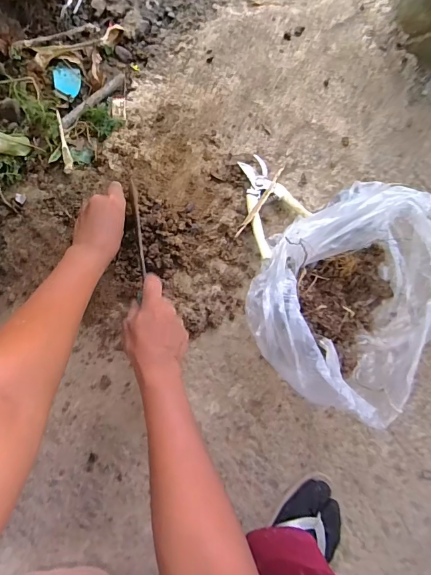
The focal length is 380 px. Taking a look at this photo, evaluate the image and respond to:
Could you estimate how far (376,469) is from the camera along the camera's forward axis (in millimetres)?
635

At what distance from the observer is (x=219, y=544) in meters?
0.319

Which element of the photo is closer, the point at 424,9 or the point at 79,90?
the point at 79,90

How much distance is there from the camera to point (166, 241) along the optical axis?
53.5 cm

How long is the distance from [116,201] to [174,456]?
0.290m

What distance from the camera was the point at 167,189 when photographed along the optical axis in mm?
566

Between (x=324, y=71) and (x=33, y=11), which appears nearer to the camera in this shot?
(x=33, y=11)

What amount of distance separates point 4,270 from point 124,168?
232 millimetres

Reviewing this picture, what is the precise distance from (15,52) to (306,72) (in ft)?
1.569

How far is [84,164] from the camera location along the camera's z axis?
53.7cm

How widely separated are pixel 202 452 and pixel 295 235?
28.1cm

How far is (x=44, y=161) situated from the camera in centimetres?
52.2

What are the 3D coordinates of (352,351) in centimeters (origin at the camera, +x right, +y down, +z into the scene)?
(20.1, 8.9, 62.1)

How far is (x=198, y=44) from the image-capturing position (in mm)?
605

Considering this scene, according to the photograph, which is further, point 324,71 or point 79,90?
point 324,71

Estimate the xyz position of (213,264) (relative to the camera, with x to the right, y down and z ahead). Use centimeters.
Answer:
(-0.8, -4.0, 56.6)

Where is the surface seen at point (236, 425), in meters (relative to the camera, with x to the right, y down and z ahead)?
(0.023, 0.195, 0.587)

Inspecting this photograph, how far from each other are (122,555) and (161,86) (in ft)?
2.298

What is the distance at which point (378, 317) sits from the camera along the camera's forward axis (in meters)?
0.639

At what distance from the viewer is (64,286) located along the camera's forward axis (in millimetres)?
363

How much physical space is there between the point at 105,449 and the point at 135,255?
275 millimetres
